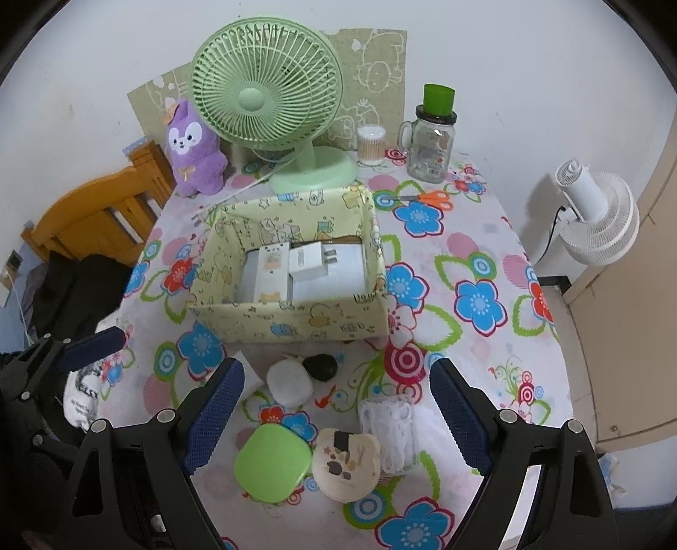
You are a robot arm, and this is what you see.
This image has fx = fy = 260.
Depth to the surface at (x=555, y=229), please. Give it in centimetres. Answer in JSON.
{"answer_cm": 52.4}
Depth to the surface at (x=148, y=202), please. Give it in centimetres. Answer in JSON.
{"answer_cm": 59.6}
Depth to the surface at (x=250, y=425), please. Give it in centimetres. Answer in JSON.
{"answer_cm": 24.8}
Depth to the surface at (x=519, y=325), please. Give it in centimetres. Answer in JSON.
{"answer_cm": 28.8}
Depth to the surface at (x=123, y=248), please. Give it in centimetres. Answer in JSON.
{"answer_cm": 70.0}
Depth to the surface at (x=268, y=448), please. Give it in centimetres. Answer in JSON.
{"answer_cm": 22.7}
